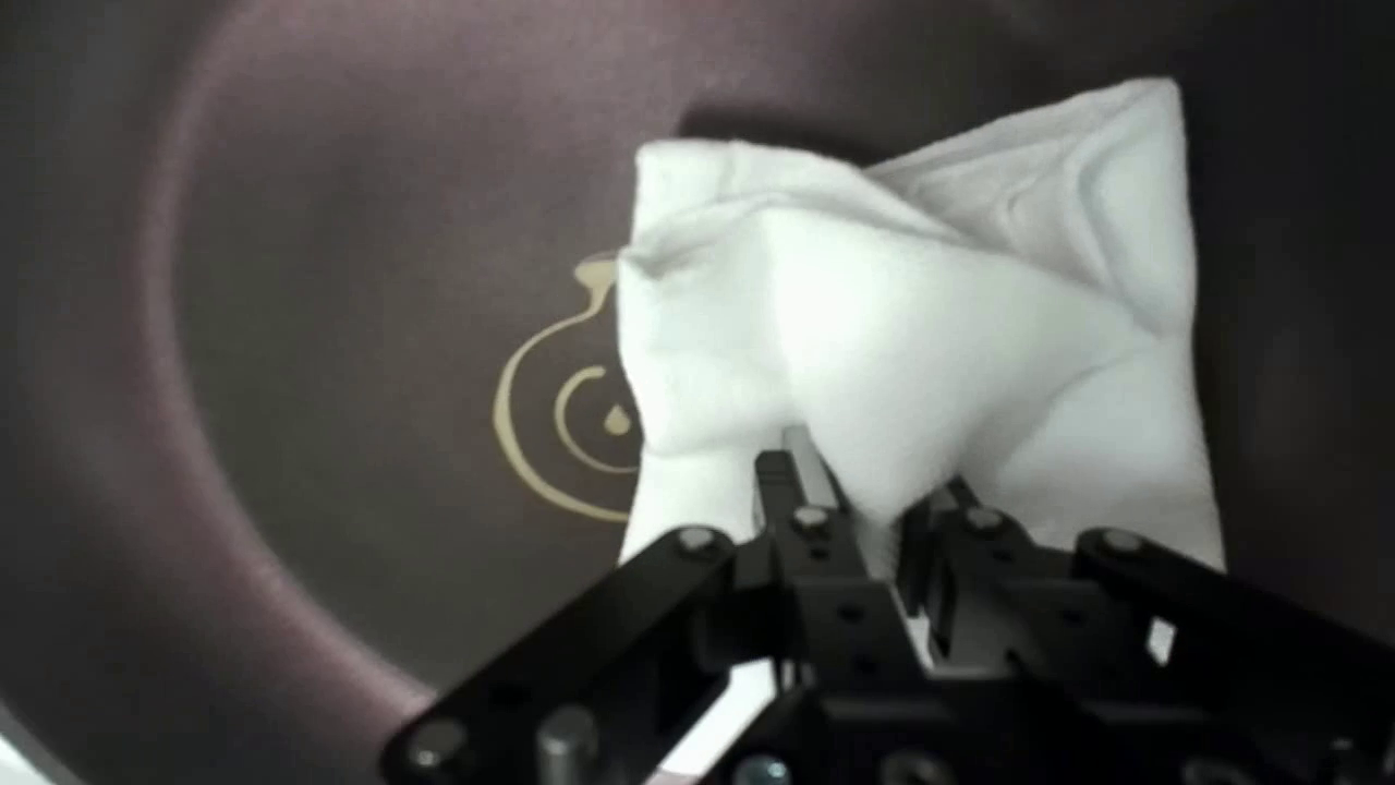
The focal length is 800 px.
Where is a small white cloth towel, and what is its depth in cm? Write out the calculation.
Pixel: (928, 303)
Endpoints: (619, 337), (1191, 322)
Span in pixels = sqrt((1191 - 619)**2 + (337 - 322)**2) = 572 px
Actual span ~ 11.1 cm
Depth = focal length * actual span / span in pixels = 800 * 11.1 / 572 = 15.5 cm
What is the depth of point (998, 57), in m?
0.150
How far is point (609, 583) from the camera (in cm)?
11.1
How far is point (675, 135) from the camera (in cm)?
16.2
